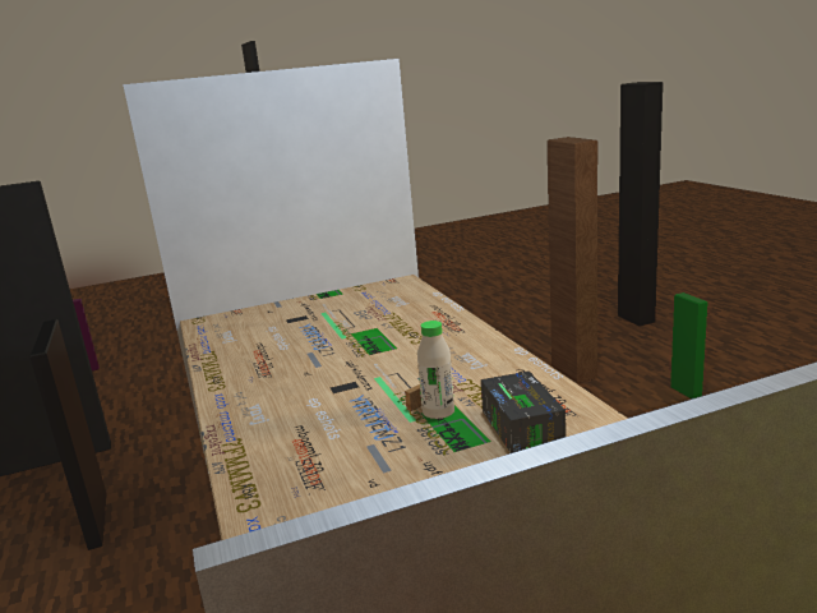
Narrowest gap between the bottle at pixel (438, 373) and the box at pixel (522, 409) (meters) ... 0.042 meters
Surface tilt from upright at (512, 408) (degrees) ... 89°
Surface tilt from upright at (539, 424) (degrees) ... 0°
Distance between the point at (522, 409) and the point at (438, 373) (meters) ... 0.140 meters
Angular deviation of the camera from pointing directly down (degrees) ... 70°
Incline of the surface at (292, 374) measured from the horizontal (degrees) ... 0°
